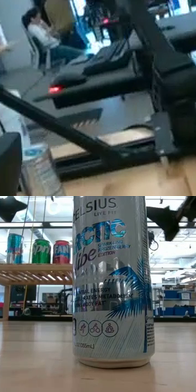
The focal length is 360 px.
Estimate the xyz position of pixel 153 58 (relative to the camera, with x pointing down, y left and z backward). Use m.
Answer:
(-0.069, -0.095, -0.624)

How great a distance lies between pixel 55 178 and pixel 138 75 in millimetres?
617

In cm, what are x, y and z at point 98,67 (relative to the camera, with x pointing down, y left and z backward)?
(-10.0, -0.2, -117.3)

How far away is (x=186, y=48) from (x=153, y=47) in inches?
15.47

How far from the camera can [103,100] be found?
1.141 meters

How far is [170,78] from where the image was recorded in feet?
1.971

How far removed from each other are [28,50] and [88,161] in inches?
182.16

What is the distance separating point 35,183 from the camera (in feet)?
1.529

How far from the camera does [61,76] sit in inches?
44.67

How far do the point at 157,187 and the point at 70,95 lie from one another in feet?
1.849

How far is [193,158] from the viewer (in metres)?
0.617

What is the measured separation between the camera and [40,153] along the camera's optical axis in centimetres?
47.0

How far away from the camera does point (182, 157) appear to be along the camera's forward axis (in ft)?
2.070

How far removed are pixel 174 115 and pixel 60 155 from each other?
253mm

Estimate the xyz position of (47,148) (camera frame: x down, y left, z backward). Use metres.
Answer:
(0.066, 0.066, -0.477)

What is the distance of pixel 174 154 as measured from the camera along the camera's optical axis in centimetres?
61.6

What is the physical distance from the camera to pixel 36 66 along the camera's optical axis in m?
4.667
